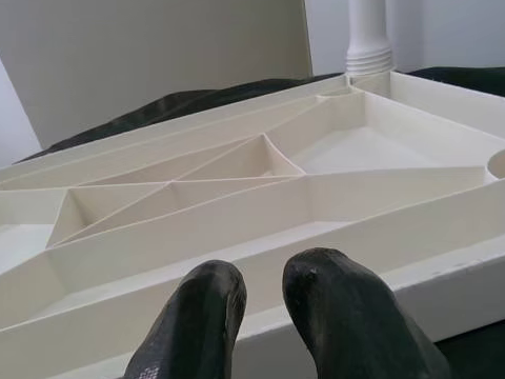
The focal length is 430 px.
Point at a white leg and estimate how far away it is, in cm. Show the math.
Position in the image: (369, 53)
Edge pixels: (350, 28), (385, 28)
Apparent size = 385 − 350 = 35 px
Physical size ≈ 3.3 cm
Depth = focal length × physical size ÷ apparent size = 430 × 3.3 ÷ 35 = 40.5 cm
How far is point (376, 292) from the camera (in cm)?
7.3
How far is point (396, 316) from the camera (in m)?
0.07
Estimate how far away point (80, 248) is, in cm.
21.7
